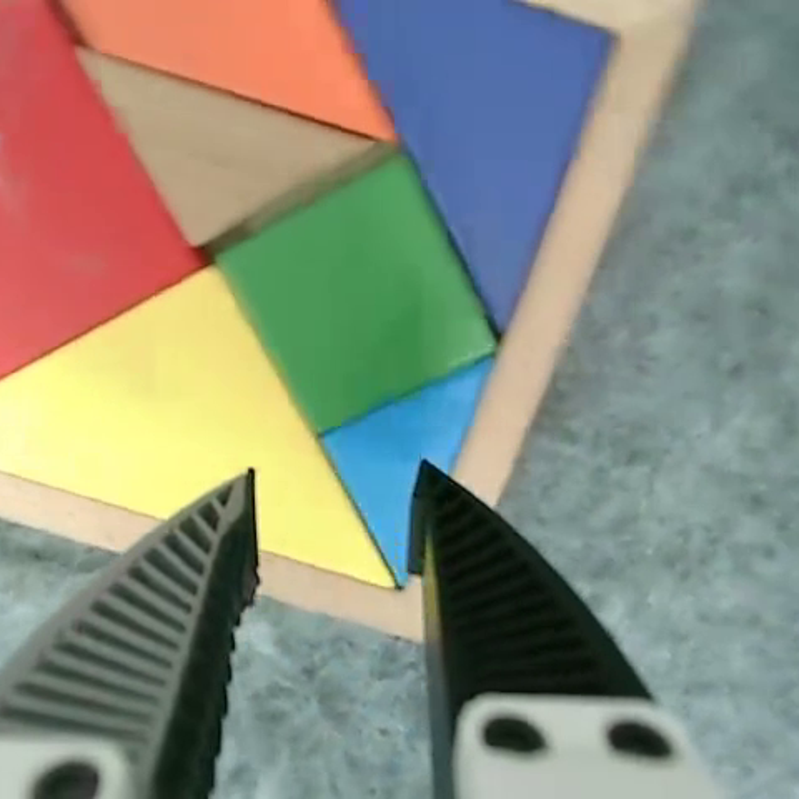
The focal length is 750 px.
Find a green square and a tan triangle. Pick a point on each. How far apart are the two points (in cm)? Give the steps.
Green square: at (358, 292), depth: about 12.3 cm
Tan triangle: at (217, 157), depth: about 11.8 cm
Gap in the image plane: about 3.0 cm
Depth gap = 12.3 - 11.8 = 0.5 cm
Straight-line distance = sqrt(gap in the image plane^2 + depth gap^2) = sqrt(3.0^2 + 0.5^2) = 3.0 cm
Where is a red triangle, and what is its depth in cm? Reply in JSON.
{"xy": [9, 217], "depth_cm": 12.5}
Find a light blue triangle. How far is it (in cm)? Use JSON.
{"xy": [401, 458], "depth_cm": 13.5}
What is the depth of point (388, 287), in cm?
12.2
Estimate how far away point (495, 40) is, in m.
0.108
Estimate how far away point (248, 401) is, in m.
0.131
